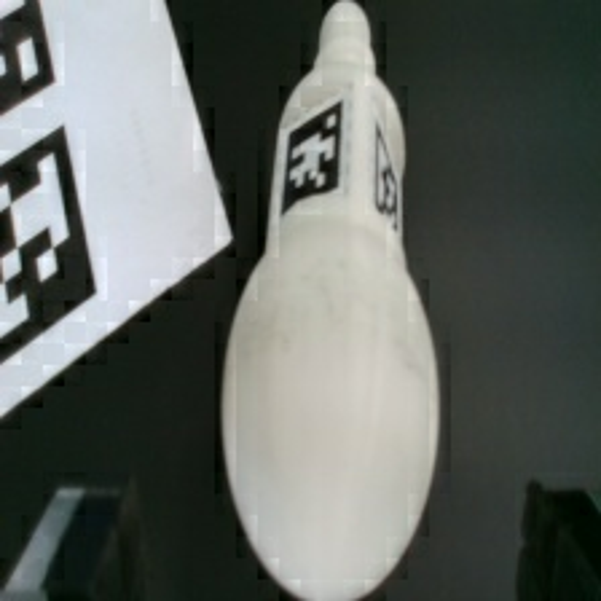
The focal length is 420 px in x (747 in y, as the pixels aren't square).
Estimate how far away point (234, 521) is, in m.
0.143
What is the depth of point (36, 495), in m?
0.143
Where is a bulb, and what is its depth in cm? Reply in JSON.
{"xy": [331, 409], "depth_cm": 9.3}
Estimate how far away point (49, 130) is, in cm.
17.4
